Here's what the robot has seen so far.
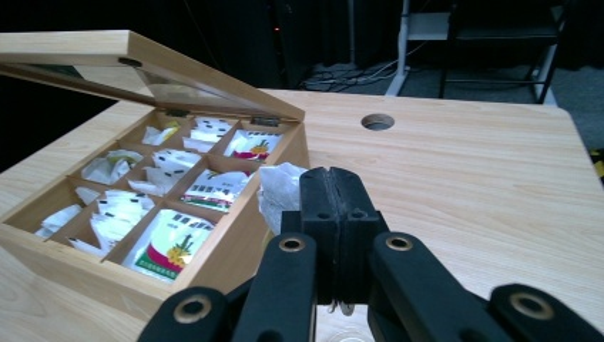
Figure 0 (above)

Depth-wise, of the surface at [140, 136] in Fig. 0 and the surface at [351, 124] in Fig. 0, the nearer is the surface at [140, 136] in Fig. 0.
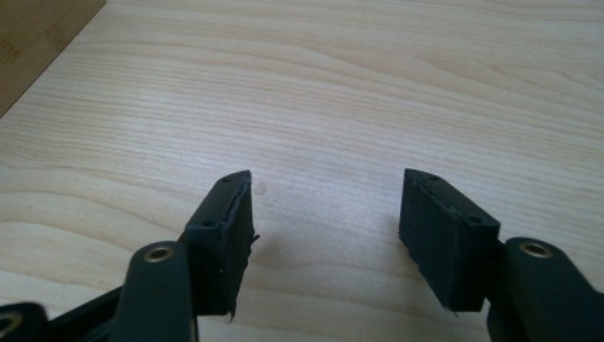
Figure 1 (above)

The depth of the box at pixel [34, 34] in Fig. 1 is 16.9 centimetres.
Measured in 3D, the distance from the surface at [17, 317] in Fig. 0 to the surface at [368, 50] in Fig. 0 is 222.2 centimetres.
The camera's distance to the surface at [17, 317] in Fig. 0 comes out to 29.1 centimetres.
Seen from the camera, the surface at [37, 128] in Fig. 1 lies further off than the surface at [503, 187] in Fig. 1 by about 3.9 centimetres.
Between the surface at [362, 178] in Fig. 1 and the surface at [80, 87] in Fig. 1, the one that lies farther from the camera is the surface at [80, 87] in Fig. 1.
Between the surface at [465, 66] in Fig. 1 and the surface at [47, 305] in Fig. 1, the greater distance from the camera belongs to the surface at [465, 66] in Fig. 1.
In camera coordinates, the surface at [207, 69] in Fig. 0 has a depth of 19.4 centimetres.
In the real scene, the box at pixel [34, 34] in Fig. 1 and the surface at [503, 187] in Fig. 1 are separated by 24.3 centimetres, point to point.
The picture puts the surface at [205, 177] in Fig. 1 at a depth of 13.1 centimetres.
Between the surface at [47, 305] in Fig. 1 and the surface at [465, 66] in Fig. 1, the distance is 20.0 centimetres.
